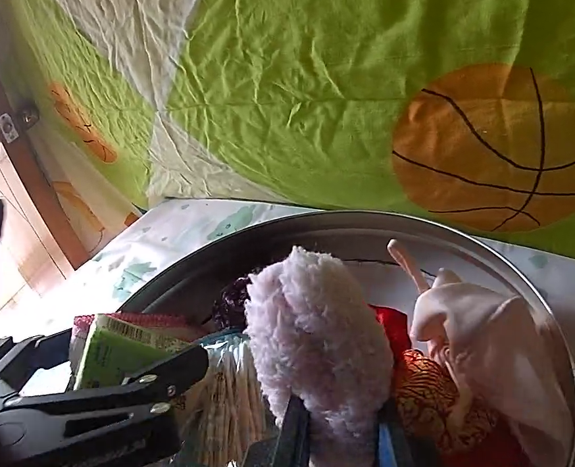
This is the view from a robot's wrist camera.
Distance of point column 72, row 311 from camera < 90 centimetres?
A) No B) Yes
Answer: B
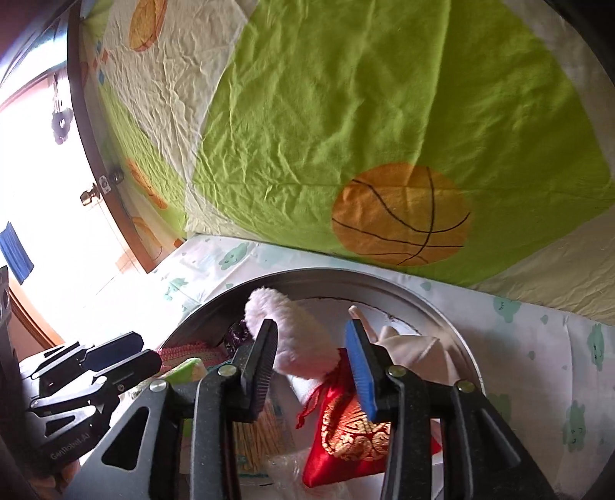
Distance of point column 168, row 274 from camera < 90 centimetres?
A) No B) Yes
Answer: B
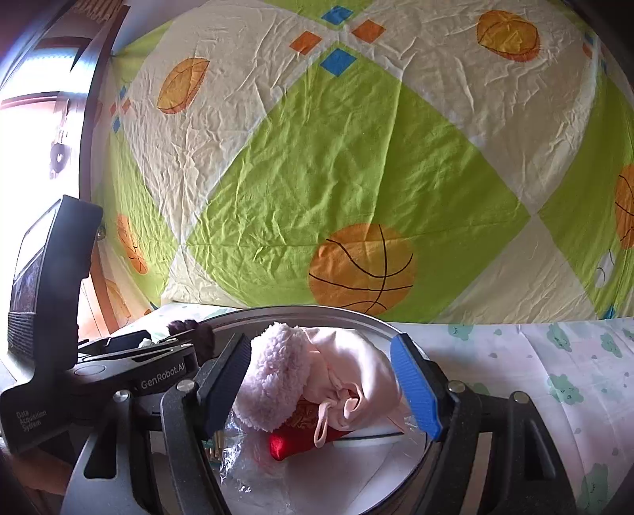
Distance of point column 245, row 421 from camera < 6 centimetres?
A) No B) Yes
Answer: A
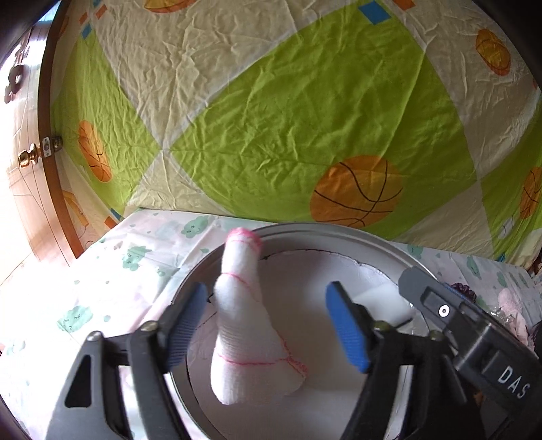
Distance of point column 416, row 222 from camera < 50 centimetres?
A) No B) Yes
Answer: B
